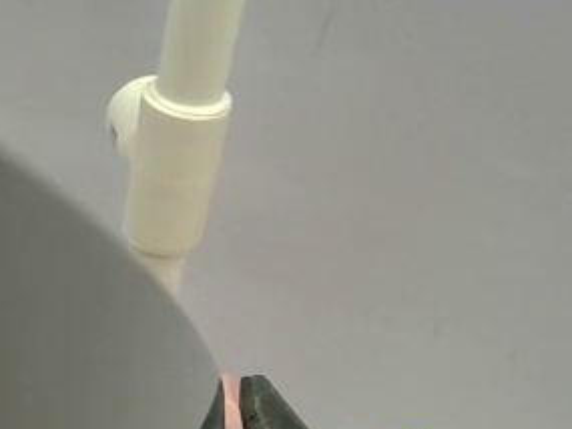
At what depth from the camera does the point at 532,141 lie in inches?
15.40

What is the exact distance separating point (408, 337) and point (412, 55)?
0.545 feet

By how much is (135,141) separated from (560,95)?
19.8cm

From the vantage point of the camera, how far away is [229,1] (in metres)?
0.267

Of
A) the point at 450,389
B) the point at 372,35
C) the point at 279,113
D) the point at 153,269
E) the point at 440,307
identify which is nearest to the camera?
the point at 153,269

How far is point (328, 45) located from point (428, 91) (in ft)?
0.169

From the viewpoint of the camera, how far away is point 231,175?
418mm

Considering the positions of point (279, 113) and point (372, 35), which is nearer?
point (372, 35)

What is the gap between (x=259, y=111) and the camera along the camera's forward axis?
1.307ft

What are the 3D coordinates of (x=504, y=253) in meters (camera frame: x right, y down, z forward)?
(0.112, 0.021, 0.424)

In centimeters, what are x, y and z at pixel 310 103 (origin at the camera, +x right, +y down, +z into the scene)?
(1.1, -5.3, 39.3)

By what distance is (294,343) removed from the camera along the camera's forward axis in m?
0.471

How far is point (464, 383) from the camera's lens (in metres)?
0.471

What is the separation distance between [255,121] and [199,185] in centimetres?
10.6

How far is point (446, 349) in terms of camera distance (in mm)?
461

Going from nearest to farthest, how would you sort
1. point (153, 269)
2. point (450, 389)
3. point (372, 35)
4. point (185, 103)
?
point (185, 103) → point (153, 269) → point (372, 35) → point (450, 389)

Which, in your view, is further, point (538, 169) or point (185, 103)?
point (538, 169)

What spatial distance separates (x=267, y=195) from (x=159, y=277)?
11.1 centimetres

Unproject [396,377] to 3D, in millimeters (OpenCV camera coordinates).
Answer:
(65, 98, 476)

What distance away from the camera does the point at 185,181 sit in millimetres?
298

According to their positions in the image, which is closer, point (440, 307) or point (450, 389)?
point (440, 307)

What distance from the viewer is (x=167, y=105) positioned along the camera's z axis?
0.284 meters

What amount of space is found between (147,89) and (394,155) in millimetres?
153
